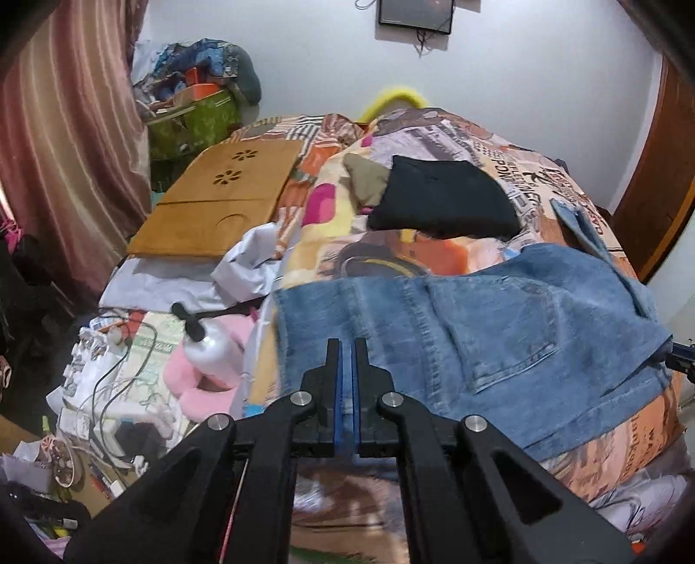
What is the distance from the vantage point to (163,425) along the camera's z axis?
11.43 inches

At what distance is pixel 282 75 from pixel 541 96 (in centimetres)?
162.9

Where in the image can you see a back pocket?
[499, 329]

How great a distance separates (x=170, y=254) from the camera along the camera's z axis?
1.408ft

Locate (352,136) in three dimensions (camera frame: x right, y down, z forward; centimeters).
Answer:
(1.6, -54.7, 91.8)

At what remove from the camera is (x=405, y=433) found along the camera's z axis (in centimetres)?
6.3

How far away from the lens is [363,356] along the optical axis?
104 mm

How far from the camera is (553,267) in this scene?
9.93 inches

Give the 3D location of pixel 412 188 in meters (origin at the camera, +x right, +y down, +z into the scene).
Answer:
(0.106, -0.150, 0.410)

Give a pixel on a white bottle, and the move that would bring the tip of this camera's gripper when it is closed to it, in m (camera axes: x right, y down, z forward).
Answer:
(213, 352), offset (-0.168, 0.056, 0.165)

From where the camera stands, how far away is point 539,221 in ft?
1.229

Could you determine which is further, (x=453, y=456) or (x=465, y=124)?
(x=465, y=124)

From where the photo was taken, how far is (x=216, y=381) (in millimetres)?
333

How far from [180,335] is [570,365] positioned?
56.1 centimetres

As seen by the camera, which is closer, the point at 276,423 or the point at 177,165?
the point at 276,423

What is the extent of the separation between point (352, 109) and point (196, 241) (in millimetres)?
1363

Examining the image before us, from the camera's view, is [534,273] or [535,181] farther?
[535,181]

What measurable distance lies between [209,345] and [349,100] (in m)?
1.554

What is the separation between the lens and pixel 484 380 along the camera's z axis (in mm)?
178
